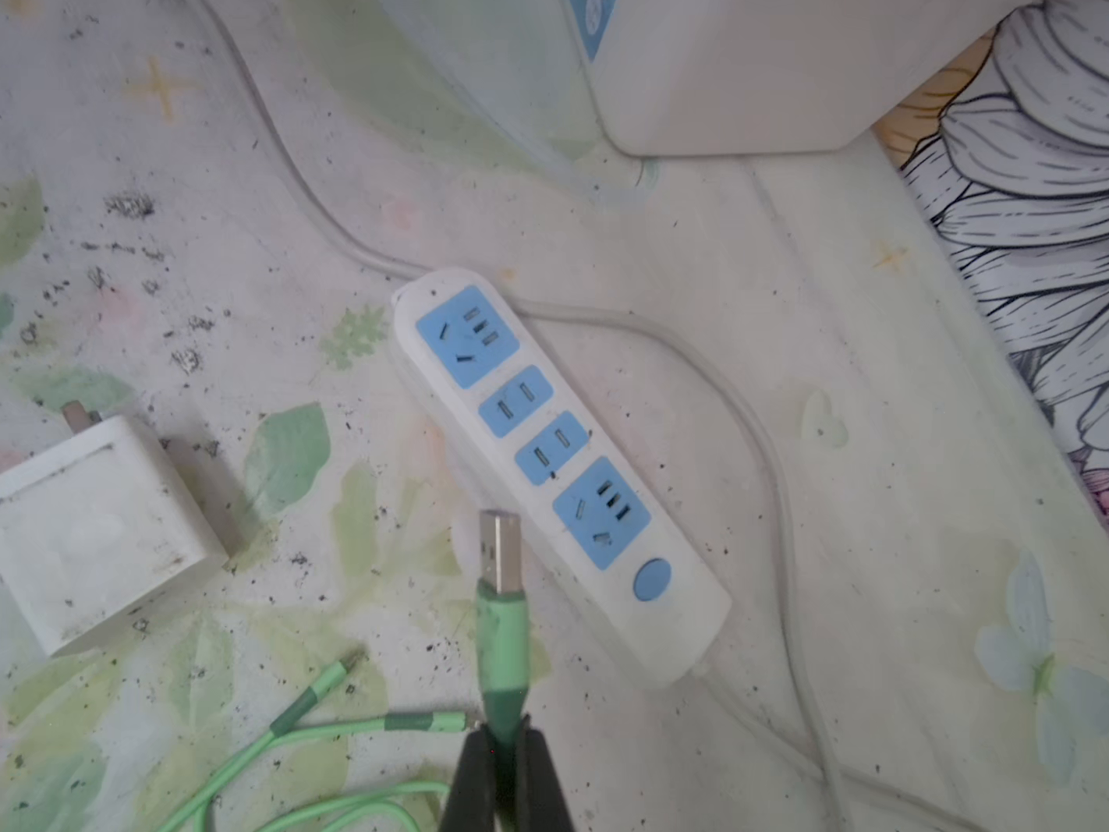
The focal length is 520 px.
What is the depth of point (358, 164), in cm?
26.1
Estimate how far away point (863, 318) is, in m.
0.332
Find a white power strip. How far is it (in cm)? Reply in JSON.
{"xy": [512, 415], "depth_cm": 22.2}
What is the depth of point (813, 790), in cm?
25.2
